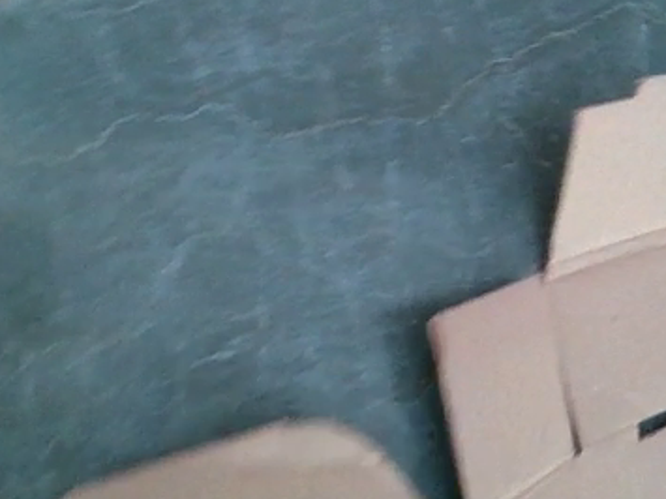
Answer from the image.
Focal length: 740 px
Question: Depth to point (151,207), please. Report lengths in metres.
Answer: 0.133

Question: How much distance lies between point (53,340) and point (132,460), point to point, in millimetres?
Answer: 25

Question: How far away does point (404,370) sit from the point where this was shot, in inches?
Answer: 6.1

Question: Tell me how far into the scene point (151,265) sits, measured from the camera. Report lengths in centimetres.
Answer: 13.3

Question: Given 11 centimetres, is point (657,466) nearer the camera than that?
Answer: No

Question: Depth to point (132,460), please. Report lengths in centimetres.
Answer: 13.0

